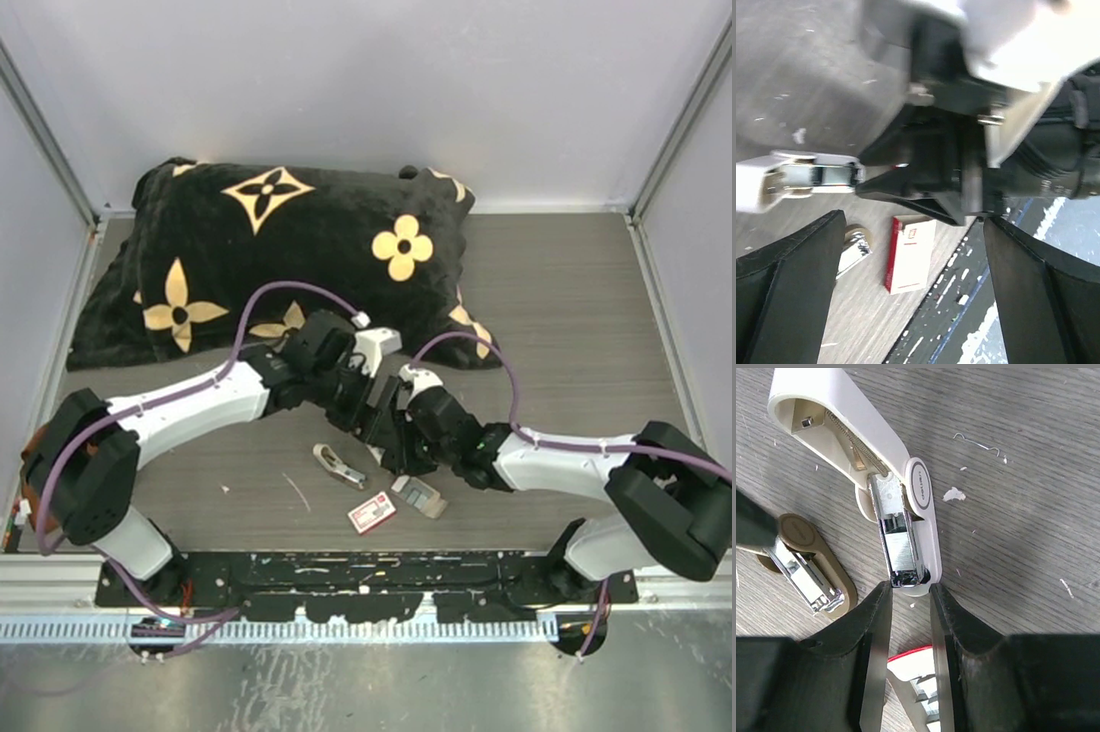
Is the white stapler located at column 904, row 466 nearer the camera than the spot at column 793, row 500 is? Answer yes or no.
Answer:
Yes.
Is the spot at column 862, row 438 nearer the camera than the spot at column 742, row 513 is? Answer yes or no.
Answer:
No.
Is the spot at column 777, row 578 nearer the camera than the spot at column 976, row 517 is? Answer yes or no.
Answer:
No.
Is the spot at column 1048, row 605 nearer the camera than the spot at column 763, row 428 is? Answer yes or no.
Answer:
Yes.
